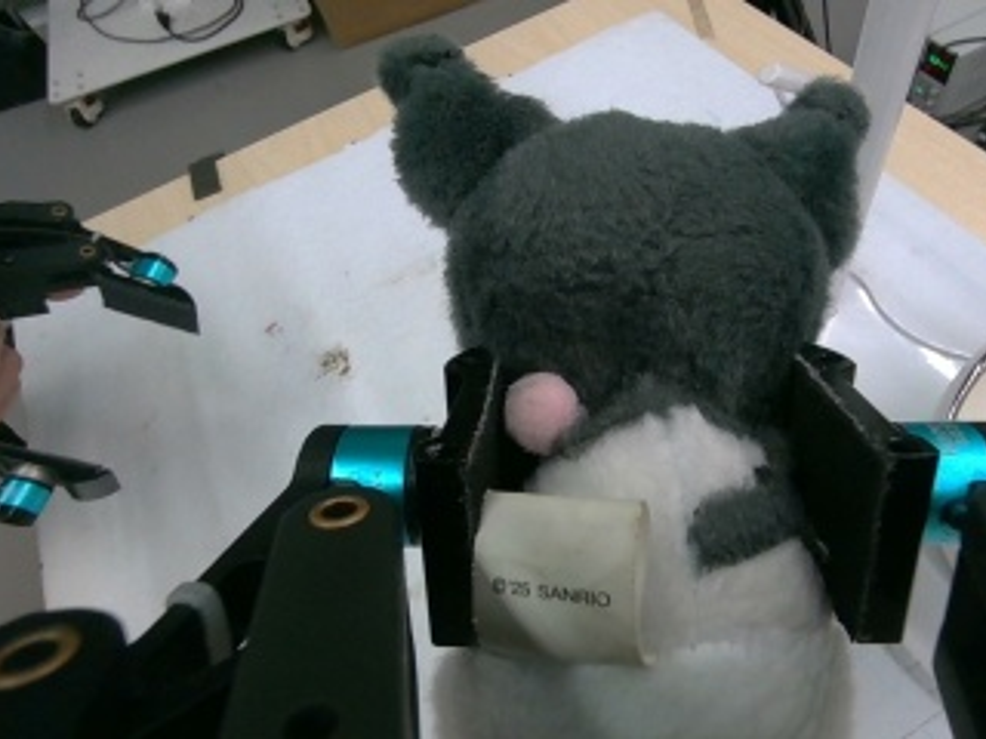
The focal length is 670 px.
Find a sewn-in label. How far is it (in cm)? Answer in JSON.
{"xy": [556, 546], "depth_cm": 7.1}
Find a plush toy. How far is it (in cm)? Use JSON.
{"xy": [651, 238], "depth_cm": 8.1}
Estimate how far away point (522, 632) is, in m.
0.074
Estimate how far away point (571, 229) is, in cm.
8.2
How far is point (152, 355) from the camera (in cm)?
39.3
